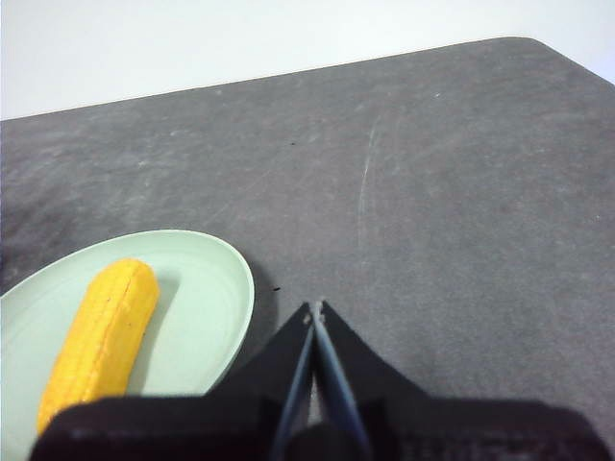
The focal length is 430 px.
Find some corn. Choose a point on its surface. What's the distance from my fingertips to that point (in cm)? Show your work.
Where the fingertips would meet: pixel (314, 312), depth ≈ 13.4 cm
Corn: pixel (101, 336), depth ≈ 24.8 cm
Forward = object depth - fingertip depth = 24.8 - 13.4 = 11.4 cm
Right of the fingertips ≈ -12.2 cm
Down from the fingertips ≈ 3.5 cm
Straight-line distance = √(forward² + right² + down²) = √(11.4² + (-12.2)² + 3.5²) = 17.1 cm
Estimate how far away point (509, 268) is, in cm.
29.5
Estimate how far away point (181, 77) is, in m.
0.73
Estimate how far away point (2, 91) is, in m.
0.74
